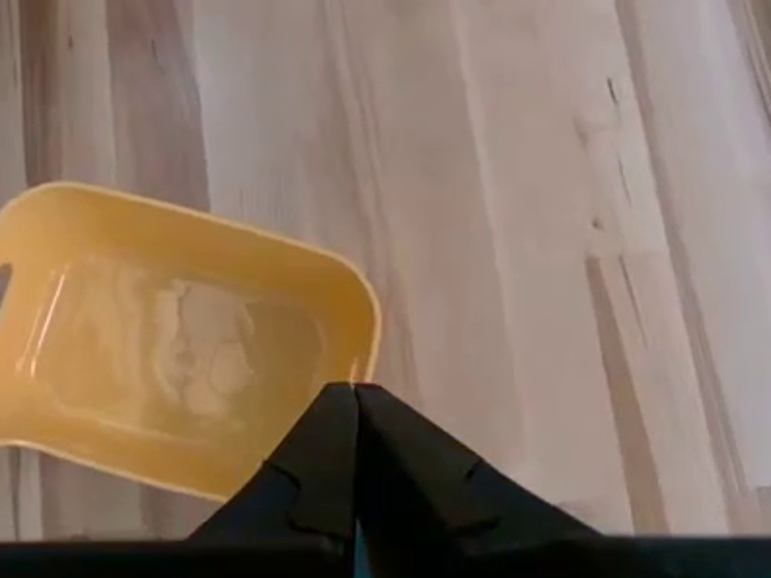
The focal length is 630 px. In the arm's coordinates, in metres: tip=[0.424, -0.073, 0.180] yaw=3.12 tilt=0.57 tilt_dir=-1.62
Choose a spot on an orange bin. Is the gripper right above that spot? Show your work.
Orange bin: pixel (156, 329)
Going straight down, the gripper lands at: (315, 423)
Offset right in the picture ≈ -0.073 m
Offset up in the picture ≈ 0.041 m
Picture right, in the arm's axes = (cos(yaw), sin(yaw)) = (cos(3.12), sin(3.12)) = (-1.000, 0.022)
Picture up, in the arm's axes = (-sin(yaw), cos(yaw)) = (-0.022, -1.000)
Move = offset right × picture right + offset up × picture up = -0.073 × (-1.000, 0.022) + 0.041 × (-0.022, -1.000) = (0.072, -0.043) m
Target = tip + move = (0.424, -0.073) + (0.072, -0.043) = (0.496, -0.116) m
Length of the move = √(0.072² + (-0.043)²) = 0.084 m
Lined up (within 0.02 m)? 0.084 ≥ 0.02, so no
